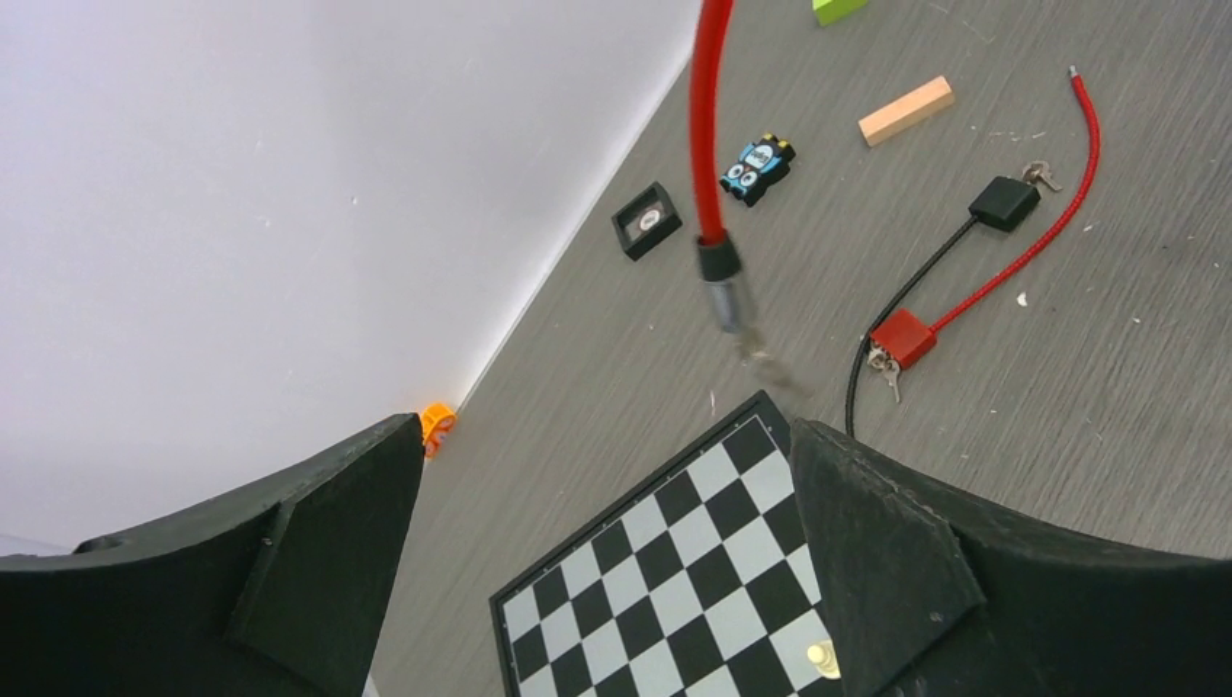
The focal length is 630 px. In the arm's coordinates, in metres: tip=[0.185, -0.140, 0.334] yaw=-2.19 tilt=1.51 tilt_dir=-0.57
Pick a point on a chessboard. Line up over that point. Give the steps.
Chessboard: pixel (664, 609)
Spot straight below the gripper: (954, 642)
Offset right in the image ≈ -0.185 m
Offset up in the image ≈ 0.043 m
Image right, in the arm's axes = (cos(yaw), sin(yaw)) = (cos(-2.19), sin(-2.19)) = (-0.580, -0.814)
Image up, in the arm's axes = (-sin(yaw), cos(yaw)) = (0.814, -0.580)
Move = offset right × image right + offset up × image up = -0.185 × (-0.580, -0.814) + 0.043 × (0.814, -0.580) = (0.142, 0.126) m
Target = tip + move = (0.185, -0.140) + (0.142, 0.126) = (0.327, -0.014) m
Length of the move = √(0.142² + 0.126²) = 0.190 m
Already lined up (within 0.02 m)? 0.190 ≥ 0.02, so no
